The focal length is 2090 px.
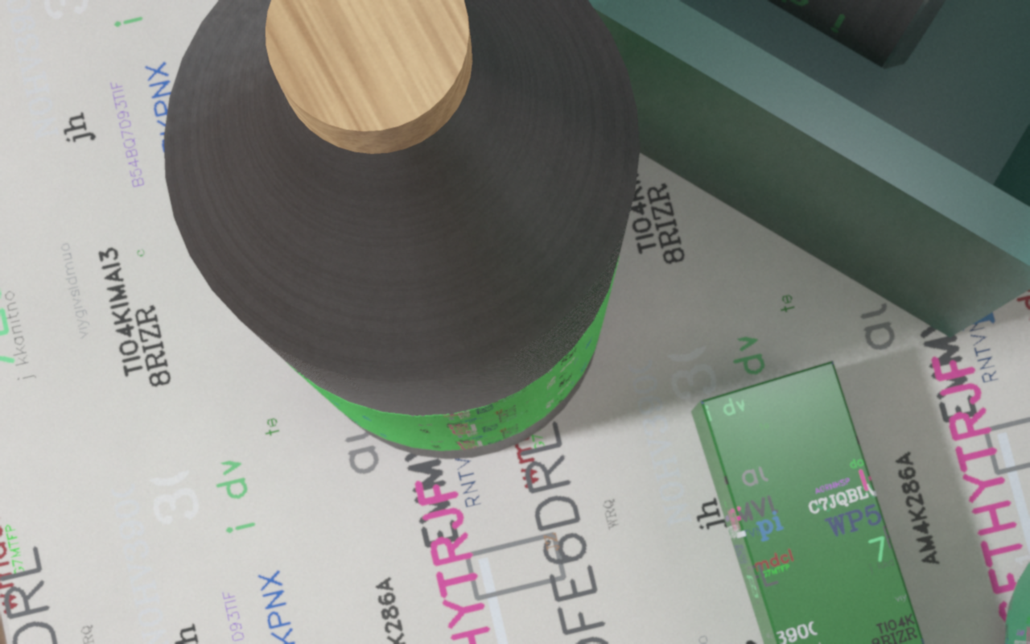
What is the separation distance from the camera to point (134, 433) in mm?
612

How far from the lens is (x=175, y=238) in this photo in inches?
24.40

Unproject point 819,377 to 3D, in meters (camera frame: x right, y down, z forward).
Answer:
(0.084, 0.015, 0.575)

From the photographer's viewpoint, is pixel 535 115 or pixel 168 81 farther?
pixel 168 81

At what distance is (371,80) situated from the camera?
30.7cm

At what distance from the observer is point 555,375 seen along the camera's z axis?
481mm

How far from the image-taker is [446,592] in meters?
0.606

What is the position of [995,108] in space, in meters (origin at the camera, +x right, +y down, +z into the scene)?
(0.142, -0.063, 0.619)

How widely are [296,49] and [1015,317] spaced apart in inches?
14.07

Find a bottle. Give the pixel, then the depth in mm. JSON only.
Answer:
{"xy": [410, 201], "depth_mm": 338}

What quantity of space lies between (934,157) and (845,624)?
14.0 cm

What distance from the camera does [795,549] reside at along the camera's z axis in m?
0.570

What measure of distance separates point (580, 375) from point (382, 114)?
267mm

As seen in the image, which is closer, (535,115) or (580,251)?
(535,115)

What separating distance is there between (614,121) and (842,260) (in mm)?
237

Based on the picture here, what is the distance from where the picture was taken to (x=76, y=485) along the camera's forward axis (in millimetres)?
611

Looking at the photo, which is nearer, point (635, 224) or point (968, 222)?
point (968, 222)

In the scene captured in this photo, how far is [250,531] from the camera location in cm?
60.9
